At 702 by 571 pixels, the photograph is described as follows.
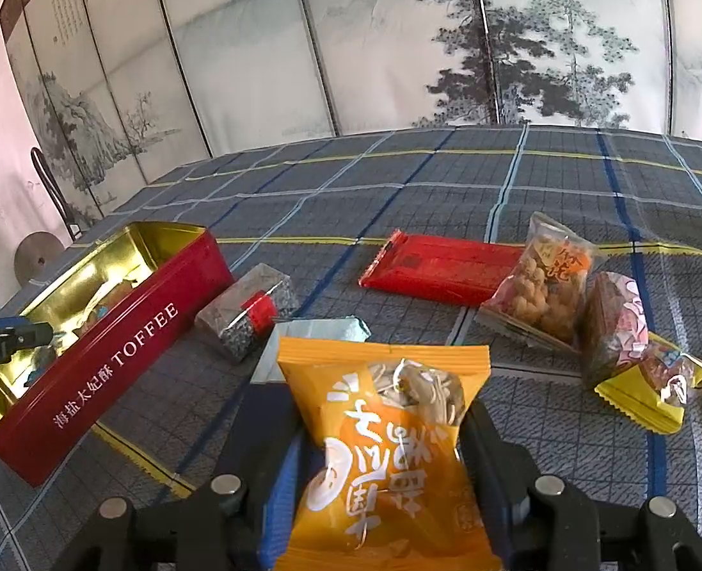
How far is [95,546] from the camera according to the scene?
0.052 metres

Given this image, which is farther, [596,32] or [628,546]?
[596,32]

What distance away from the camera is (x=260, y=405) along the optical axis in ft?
0.579

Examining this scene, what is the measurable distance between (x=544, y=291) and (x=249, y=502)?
0.555 feet

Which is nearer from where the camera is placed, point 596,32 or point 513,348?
point 513,348

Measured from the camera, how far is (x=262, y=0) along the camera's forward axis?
94.1cm

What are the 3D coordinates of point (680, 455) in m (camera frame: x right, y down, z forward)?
(0.134, 0.069, 0.107)

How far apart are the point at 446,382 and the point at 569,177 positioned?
0.322m

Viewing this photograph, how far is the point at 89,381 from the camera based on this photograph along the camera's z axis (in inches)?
8.33

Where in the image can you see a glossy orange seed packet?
[388, 459]

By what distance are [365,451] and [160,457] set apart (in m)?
0.148

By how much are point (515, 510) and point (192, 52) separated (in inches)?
57.37

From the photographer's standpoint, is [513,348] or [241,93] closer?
[513,348]

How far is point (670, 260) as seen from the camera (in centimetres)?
19.0

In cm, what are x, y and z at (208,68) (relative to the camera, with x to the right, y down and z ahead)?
(-49.7, -73.3, 113.1)

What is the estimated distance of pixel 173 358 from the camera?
0.823 ft

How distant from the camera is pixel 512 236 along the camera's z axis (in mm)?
267

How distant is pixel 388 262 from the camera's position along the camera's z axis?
261 millimetres
